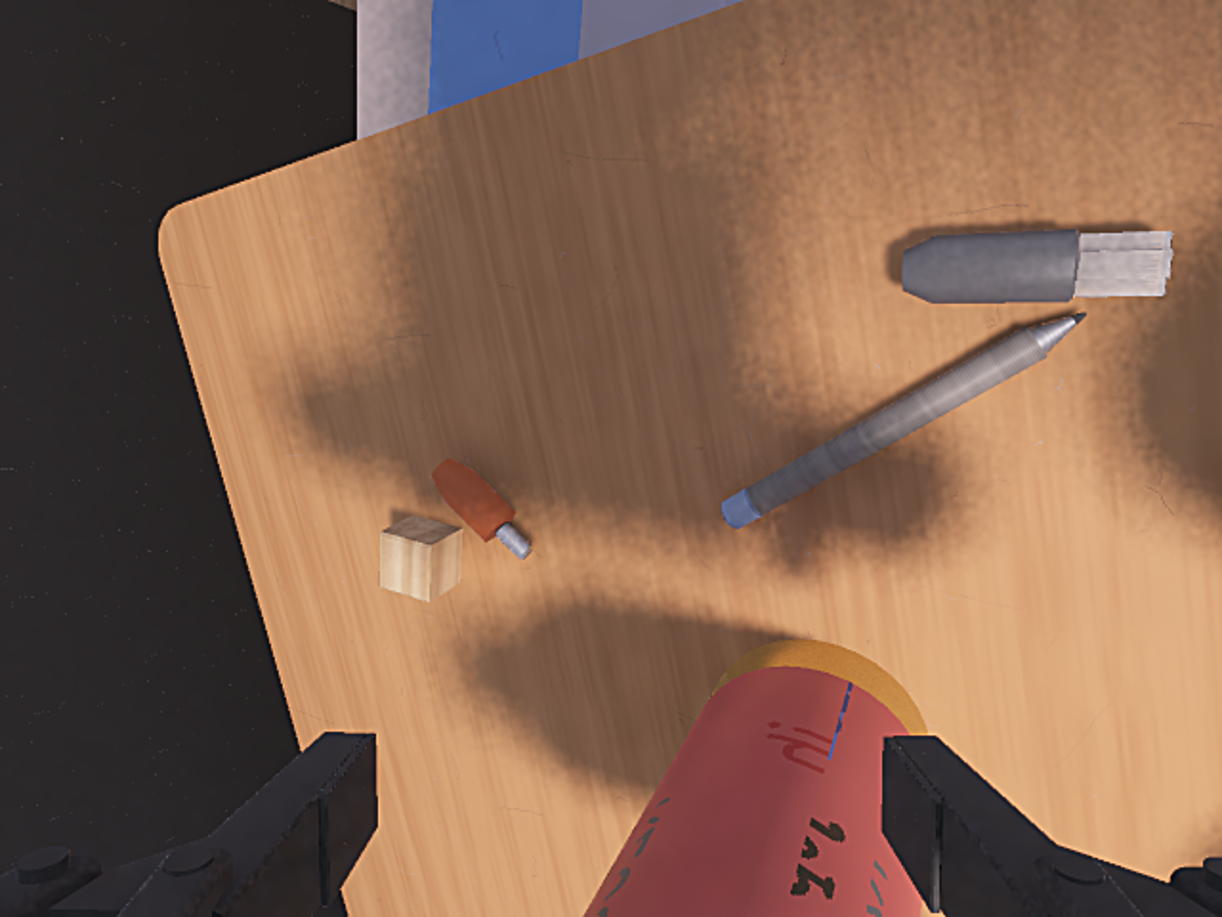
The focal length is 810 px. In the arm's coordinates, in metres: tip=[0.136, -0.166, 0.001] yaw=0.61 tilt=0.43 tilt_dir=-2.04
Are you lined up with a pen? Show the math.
Pen: at (900, 419)
Spot straight below the gripper: (764, 567)
Offset right in the image: about 0.030 m
Offset up in the image: about 0.043 m
Image right, in the arm's axes = (cos(yaw), sin(yaw)) = (cos(0.61), sin(0.61)) = (0.820, 0.573)
Image up, in the arm's axes = (-sin(yaw), cos(yaw)) = (-0.573, 0.820)
Move = offset right * image right + offset up * image up = 0.030 * (0.820, 0.573) + 0.043 * (-0.573, 0.820) = (0.000, 0.052) m
Target = tip + move = (0.136, -0.166) + (0.000, 0.052) = (0.136, -0.114) m
Distance to move = sqrt(0.000^2 + 0.052^2) = 0.052 m
Lined up (within 0.02 m)? 0.052 >= 0.02, so no
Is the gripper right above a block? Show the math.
Block: at (421, 558)
Spot straight below the gripper: (764, 567)
Offset right in the image: about -0.092 m
Offset up in the image: about -0.005 m
Image right, in the arm's axes = (cos(yaw), sin(yaw)) = (cos(0.61), sin(0.61)) = (0.820, 0.573)
Image up, in the arm's axes = (-sin(yaw), cos(yaw)) = (-0.573, 0.820)
Move = offset right * image right + offset up * image up = -0.092 * (0.820, 0.573) + (-0.005) * (-0.573, 0.820) = (-0.073, -0.057) m
Target = tip + move = (0.136, -0.166) + (-0.073, -0.057) = (0.063, -0.223) m
Distance to move = sqrt((-0.073)^2 + (-0.057)^2) = 0.093 m
Lined up (within 0.02 m)? 0.093 >= 0.02, so no
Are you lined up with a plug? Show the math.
Plug: at (480, 505)
Spot straight below the gripper: (764, 567)
Offset right in the image: about -0.077 m
Offset up in the image: about 0.011 m
Image right, in the arm's axes = (cos(yaw), sin(yaw)) = (cos(0.61), sin(0.61)) = (0.820, 0.573)
Image up, in the arm's axes = (-sin(yaw), cos(yaw)) = (-0.573, 0.820)
Move = offset right * image right + offset up * image up = -0.077 * (0.820, 0.573) + 0.011 * (-0.573, 0.820) = (-0.069, -0.035) m
Target = tip + move = (0.136, -0.166) + (-0.069, -0.035) = (0.067, -0.201) m
Distance to move = sqrt((-0.069)^2 + (-0.035)^2) = 0.077 m
Lined up (within 0.02 m)? 0.077 >= 0.02, so no
